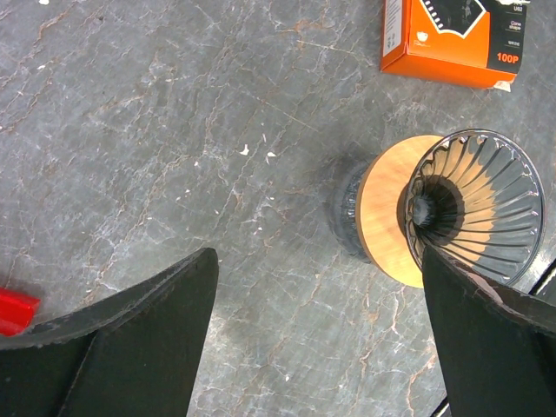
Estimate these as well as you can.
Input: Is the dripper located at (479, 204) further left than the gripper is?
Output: No
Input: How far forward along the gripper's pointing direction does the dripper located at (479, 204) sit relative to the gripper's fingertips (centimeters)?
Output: 10.5 centimetres
